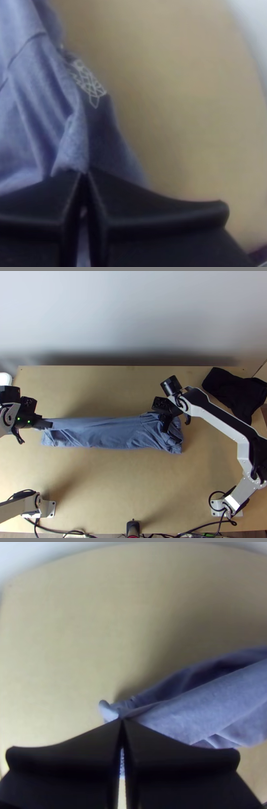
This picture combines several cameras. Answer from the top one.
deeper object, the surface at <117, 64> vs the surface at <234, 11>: the surface at <234, 11>
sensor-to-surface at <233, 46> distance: 28 centimeters
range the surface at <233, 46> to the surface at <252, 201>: 24 centimeters
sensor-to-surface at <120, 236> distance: 4 centimeters
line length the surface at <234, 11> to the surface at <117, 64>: 30 centimeters
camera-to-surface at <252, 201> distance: 28 centimeters
